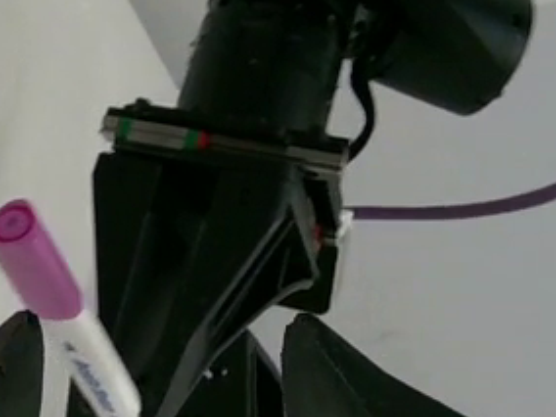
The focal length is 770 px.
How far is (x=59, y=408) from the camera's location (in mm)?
504

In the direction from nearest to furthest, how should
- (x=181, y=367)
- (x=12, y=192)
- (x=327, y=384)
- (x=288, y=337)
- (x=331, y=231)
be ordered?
(x=327, y=384) → (x=288, y=337) → (x=181, y=367) → (x=331, y=231) → (x=12, y=192)

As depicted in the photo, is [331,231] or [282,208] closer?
[282,208]

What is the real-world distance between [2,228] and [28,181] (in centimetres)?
37.9

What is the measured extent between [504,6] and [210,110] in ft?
0.403

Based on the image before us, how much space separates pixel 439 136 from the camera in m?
0.881

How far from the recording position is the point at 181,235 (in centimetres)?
24.7

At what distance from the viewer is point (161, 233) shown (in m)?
0.240

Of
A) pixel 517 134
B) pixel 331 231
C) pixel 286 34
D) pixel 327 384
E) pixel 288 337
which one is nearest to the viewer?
pixel 327 384

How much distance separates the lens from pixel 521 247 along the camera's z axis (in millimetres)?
792

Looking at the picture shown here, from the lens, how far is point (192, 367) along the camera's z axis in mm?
232

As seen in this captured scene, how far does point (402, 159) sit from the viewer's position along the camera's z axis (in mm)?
877

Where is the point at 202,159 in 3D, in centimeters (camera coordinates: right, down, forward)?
(-2.4, -1.5, 24.1)

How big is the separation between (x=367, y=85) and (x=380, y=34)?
24mm

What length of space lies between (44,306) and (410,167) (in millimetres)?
735

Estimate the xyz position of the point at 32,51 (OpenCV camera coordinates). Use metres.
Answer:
(-0.177, -0.113, 0.541)

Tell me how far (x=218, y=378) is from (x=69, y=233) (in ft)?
0.512

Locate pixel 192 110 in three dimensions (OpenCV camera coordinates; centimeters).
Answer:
(-3.1, -3.5, 27.3)

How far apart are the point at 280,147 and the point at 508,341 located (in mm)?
562

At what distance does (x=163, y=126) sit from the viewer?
0.813 ft

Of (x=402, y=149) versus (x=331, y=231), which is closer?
(x=331, y=231)

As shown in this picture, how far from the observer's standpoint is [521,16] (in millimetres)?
312

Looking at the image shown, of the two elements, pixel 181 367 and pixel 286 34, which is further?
pixel 286 34
